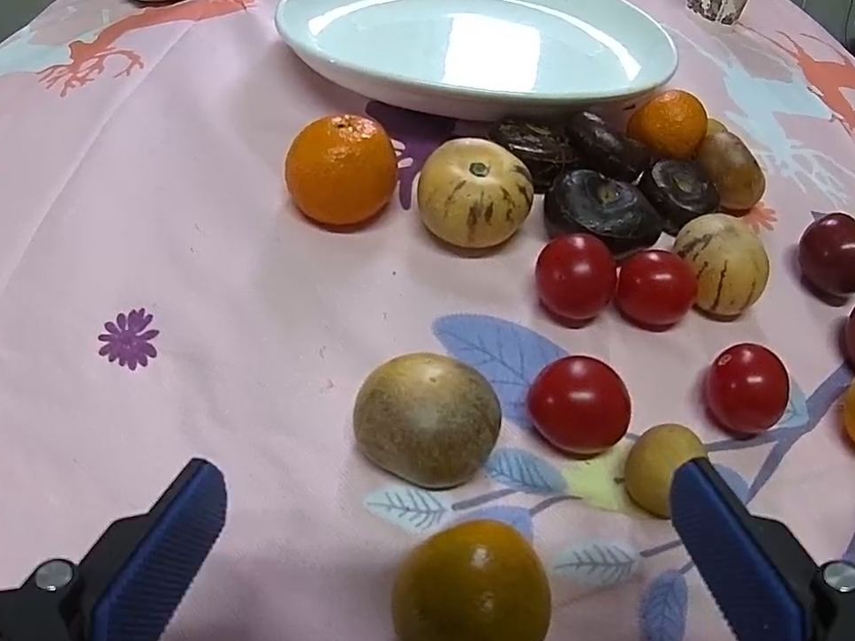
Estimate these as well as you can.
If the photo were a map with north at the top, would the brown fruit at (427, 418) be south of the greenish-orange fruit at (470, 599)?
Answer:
no
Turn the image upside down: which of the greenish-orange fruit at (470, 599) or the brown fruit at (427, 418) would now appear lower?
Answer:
the brown fruit
